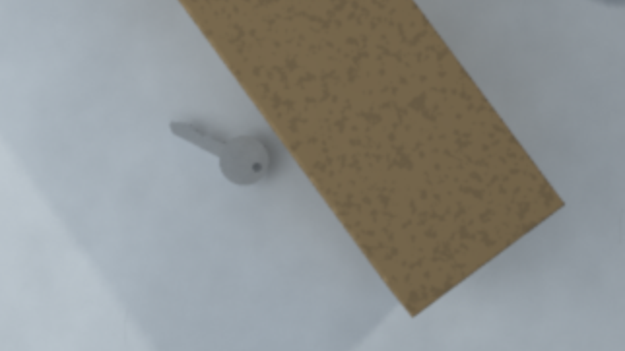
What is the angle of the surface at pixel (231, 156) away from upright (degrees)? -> 89°.
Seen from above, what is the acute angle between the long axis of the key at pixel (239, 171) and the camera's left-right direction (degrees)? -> 36°.
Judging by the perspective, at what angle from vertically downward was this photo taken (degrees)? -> 4°.
